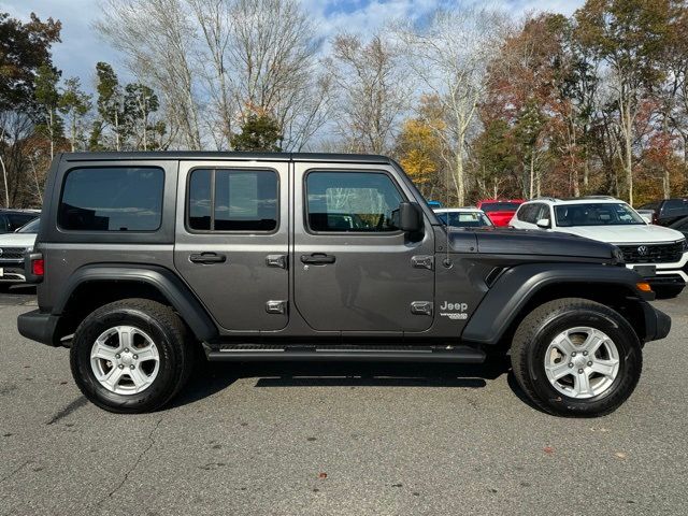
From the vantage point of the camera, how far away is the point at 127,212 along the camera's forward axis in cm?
388

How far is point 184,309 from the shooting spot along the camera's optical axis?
145 inches

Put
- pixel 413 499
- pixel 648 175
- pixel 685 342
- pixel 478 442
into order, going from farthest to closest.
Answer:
pixel 648 175 > pixel 685 342 > pixel 478 442 > pixel 413 499

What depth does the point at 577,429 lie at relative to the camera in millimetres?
3492

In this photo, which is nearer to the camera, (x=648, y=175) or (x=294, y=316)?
(x=294, y=316)

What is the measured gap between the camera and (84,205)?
3895mm

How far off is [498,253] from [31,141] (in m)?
43.3

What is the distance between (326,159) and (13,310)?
694cm

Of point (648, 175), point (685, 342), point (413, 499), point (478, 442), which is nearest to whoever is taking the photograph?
point (413, 499)

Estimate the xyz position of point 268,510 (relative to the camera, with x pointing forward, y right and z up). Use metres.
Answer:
(2.57, -0.40, -1.32)

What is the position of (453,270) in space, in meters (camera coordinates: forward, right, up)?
(3.75, 0.83, -0.09)

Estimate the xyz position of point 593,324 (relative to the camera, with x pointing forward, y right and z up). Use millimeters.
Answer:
(3609, 1829, -484)

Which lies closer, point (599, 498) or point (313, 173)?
point (599, 498)

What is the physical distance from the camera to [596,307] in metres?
3.63

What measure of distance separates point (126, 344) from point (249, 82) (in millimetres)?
28156

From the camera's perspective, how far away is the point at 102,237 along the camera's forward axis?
382 cm

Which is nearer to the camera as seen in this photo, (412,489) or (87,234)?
(412,489)

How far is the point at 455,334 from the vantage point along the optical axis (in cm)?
382

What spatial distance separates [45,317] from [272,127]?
21580 millimetres

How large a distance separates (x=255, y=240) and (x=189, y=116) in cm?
2812

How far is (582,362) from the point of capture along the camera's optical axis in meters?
3.65

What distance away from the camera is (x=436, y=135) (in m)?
38.2

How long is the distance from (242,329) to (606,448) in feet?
8.79
